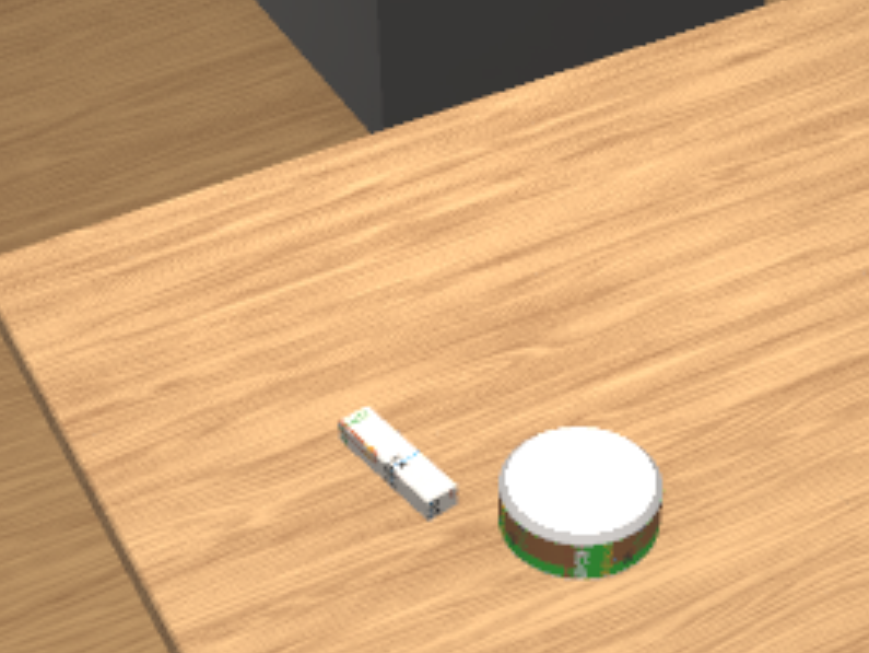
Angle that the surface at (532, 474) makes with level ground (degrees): 0
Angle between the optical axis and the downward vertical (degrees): 49
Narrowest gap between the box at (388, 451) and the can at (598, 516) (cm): 2.3
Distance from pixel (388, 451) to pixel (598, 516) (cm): 13.0
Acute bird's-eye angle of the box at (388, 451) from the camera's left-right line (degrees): 52
